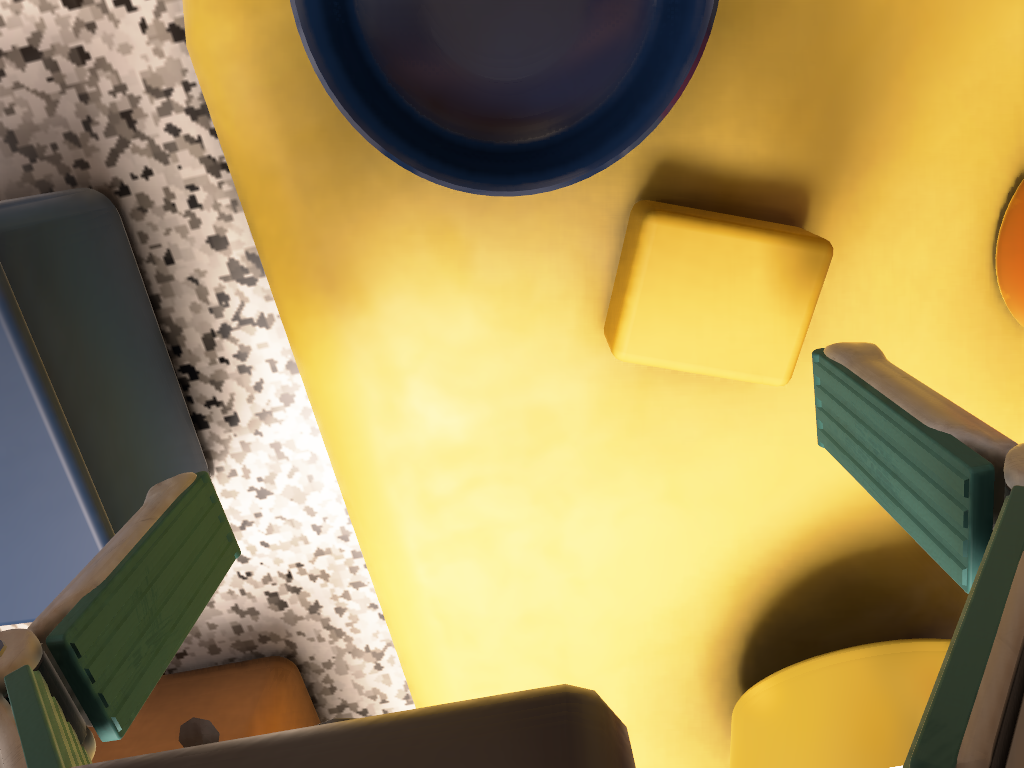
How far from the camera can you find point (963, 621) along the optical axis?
3.24 inches

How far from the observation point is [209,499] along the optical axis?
0.561ft

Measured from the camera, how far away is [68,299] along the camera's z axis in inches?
8.25

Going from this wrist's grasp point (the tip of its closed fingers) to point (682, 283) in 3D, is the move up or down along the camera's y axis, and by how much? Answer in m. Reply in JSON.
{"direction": "up", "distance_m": 0.045}

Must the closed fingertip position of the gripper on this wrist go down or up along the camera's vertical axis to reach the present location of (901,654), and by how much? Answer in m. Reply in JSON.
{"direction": "down", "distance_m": 0.068}

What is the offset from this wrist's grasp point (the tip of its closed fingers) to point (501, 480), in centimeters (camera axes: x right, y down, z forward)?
(-0.3, 1.7, 8.0)

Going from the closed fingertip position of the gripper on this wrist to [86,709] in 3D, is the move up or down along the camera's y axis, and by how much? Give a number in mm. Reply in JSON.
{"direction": "down", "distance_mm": 40}

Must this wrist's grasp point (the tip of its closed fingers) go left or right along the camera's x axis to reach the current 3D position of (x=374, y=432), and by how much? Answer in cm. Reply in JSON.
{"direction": "left", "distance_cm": 4.7}

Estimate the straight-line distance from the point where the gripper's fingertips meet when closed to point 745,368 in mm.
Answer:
81

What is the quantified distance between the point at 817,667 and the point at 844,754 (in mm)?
30

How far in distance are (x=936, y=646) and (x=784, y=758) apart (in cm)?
6.1

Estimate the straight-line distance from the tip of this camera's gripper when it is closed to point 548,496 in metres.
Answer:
0.086

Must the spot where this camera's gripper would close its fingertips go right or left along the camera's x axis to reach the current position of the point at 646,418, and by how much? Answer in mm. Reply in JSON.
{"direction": "right", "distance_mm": 46}

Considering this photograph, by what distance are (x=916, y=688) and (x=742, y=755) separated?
61 millimetres

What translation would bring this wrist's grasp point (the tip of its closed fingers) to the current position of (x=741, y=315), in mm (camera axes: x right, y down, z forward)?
(65, -37, 31)

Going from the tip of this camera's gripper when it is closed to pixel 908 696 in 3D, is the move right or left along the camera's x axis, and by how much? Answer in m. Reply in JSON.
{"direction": "right", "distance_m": 0.119}

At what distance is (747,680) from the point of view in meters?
0.286

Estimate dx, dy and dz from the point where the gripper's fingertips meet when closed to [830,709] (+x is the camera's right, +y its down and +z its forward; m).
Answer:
(0.099, 0.083, 0.048)

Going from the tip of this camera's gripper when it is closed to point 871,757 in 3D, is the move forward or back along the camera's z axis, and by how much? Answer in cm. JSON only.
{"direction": "forward", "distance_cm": 3.1}

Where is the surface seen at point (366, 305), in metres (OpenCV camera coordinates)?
(-0.046, -0.025, 0.228)
